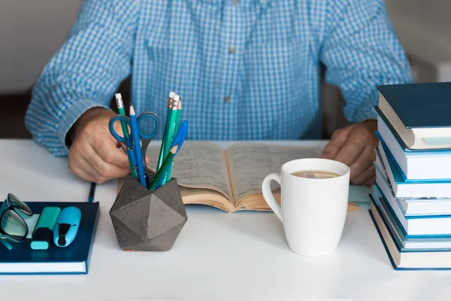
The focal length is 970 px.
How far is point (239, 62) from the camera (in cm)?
179.0
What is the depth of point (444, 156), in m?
1.055
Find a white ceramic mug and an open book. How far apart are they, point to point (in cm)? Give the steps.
White ceramic mug: at (310, 205), depth: about 109.0 cm
Open book: at (230, 172), depth: about 133.6 cm
Difference in the image plane: about 9.4 cm
Depth difference = 133.6 - 109.0 = 24.6 cm
Straight-line distance = sqrt(difference in the image plane^2 + depth difference^2) = sqrt(9.4^2 + 24.6^2) = 26.3 cm
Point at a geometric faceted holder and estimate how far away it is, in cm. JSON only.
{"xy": [148, 216], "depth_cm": 109.8}
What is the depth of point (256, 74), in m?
1.804
